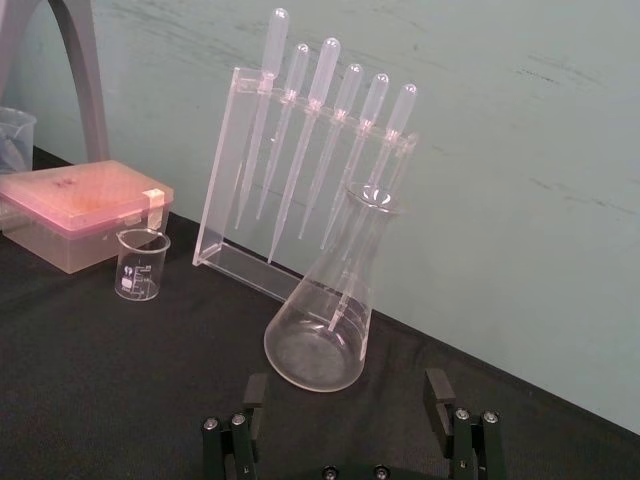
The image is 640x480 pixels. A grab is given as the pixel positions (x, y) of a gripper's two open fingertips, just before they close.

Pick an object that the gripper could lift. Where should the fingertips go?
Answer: [[99, 266], [178, 272]]

